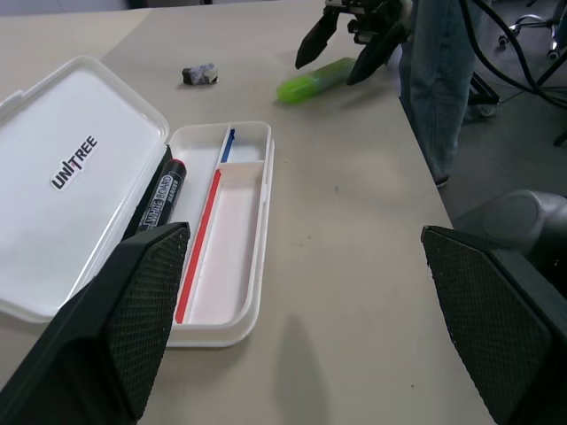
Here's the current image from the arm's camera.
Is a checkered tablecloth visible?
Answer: no
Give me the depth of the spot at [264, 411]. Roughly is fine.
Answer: 6 in
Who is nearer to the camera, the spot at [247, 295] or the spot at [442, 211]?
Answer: the spot at [247, 295]
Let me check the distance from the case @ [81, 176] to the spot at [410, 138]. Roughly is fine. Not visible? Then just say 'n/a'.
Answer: 10 in
